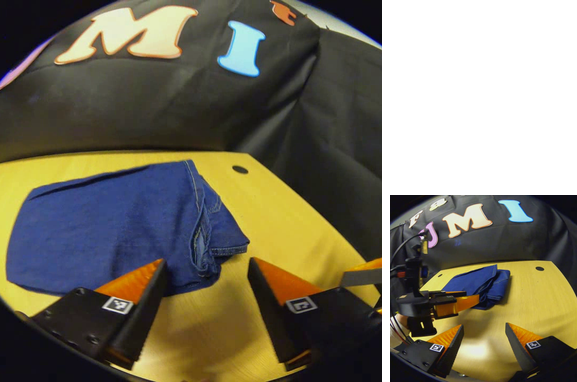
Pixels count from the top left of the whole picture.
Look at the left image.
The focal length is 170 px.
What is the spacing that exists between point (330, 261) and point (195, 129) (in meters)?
0.492

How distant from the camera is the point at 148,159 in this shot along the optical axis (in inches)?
16.64

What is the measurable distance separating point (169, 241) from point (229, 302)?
112 millimetres

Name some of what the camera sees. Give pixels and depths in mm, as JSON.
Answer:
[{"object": "dark blue denim jeans", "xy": [109, 226], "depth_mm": 209}]

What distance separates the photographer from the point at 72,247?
0.168m

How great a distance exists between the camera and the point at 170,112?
0.413 meters

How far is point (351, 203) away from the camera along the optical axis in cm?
38.7

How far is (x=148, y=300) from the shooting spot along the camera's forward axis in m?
0.083

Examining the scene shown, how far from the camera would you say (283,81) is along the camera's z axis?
400 mm

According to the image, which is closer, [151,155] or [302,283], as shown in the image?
[302,283]

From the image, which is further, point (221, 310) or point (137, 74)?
point (137, 74)

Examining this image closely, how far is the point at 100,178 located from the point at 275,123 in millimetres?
577

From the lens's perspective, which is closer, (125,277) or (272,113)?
(125,277)

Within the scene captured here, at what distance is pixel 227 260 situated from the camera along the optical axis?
0.200 m

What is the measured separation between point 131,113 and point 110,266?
1.282 feet

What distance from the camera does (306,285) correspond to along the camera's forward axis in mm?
79

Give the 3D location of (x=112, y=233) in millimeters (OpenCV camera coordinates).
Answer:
(-104, 62, 198)

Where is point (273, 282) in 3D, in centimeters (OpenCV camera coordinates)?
(5.5, 7.3, 9.1)
